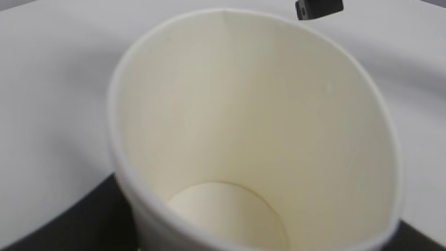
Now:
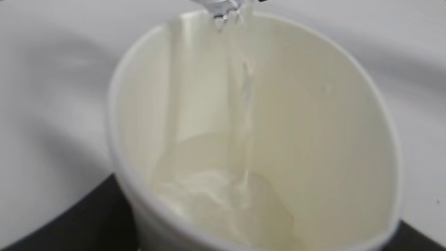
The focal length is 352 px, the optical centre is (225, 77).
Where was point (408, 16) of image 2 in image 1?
[421, 26]
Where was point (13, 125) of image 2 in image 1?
[42, 122]
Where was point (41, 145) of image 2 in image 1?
[70, 142]
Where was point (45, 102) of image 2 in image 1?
[72, 101]
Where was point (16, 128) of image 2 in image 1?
[45, 125]
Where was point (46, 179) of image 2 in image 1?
[76, 174]
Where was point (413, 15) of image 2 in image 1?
[426, 26]
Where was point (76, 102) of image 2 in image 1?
[101, 102]
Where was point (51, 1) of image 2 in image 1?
[74, 4]
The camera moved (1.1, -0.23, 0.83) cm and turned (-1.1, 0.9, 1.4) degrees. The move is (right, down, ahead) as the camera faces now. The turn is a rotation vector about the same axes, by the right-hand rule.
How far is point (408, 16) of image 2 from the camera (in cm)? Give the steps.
Match in image 1: (421, 26)
Lens distortion: small
Corrected for the turn = (421, 26) rotated by (1.1, -0.9, -1.4) degrees = (413, 15)
Parallax in x = 413 - 408 = 5 px, too small to triangulate
Estimated depth: about 47.6 cm
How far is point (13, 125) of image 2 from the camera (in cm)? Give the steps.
Match in image 1: (42, 122)
Lens distortion: small
Corrected for the turn = (42, 122) rotated by (1.1, -0.9, -1.4) degrees = (36, 120)
Parallax in x = 36 - 13 = 23 px
Pixels from centre = 36 - 225 = -189 px
Depth = (focal length * move right - pixels from centre * move ahead) / parallax = (352 * 1.1 - (-189) * 0.83) / 23 = (387.2 - (-156.87)) / 23 = 544.07 / 23 = 23.7 cm
